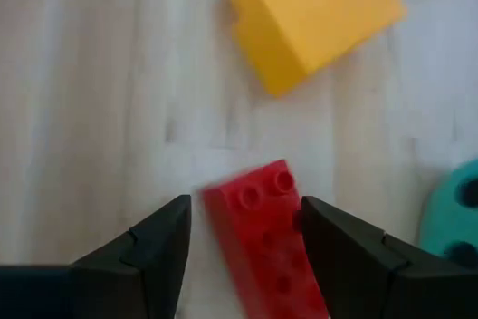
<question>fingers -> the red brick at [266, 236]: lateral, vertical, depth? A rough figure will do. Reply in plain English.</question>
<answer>Move 7 mm to the right, 10 mm down and 5 mm back.</answer>
